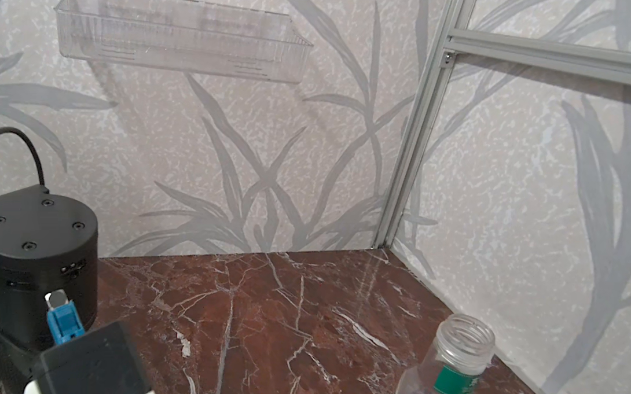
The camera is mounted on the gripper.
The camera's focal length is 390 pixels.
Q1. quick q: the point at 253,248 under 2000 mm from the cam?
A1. yep

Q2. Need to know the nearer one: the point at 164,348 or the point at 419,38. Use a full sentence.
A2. Between the point at 419,38 and the point at 164,348, the nearer to the camera turns out to be the point at 164,348.

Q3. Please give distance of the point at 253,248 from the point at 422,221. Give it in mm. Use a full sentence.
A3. The point at 253,248 and the point at 422,221 sit about 345 mm from each other.

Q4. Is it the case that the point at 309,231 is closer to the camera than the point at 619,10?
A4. nope

